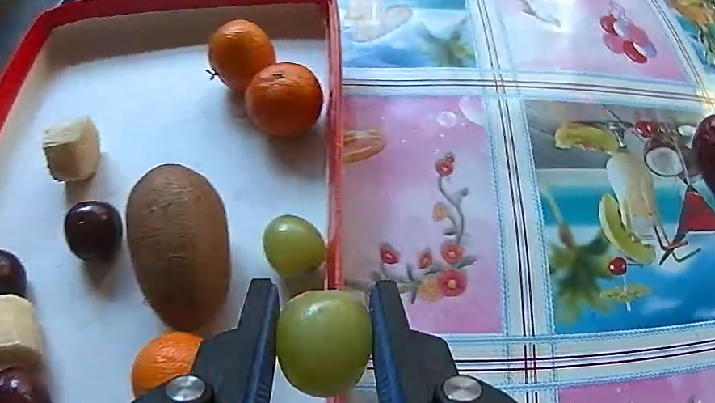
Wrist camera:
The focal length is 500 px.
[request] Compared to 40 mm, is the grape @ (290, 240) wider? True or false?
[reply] False.
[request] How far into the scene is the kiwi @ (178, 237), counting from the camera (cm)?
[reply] 16.5 cm.
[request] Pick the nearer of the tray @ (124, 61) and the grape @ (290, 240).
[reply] The grape.
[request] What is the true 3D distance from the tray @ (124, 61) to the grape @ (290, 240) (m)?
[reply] 0.172 m.
